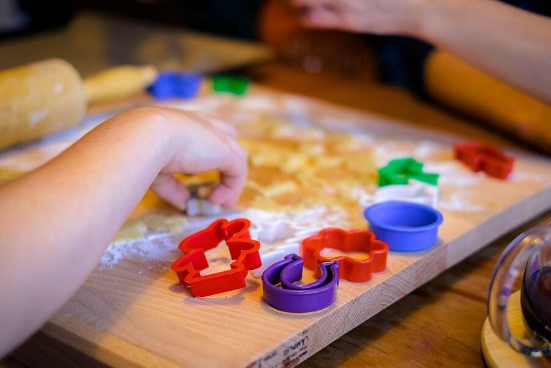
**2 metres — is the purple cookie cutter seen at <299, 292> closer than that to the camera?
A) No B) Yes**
B

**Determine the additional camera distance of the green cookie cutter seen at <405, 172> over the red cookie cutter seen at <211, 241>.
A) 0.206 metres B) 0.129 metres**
B

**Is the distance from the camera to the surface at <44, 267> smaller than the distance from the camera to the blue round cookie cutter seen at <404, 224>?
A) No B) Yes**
B

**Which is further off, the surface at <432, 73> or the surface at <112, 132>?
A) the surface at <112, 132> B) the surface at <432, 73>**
B

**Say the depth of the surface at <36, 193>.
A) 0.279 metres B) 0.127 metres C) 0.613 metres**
C

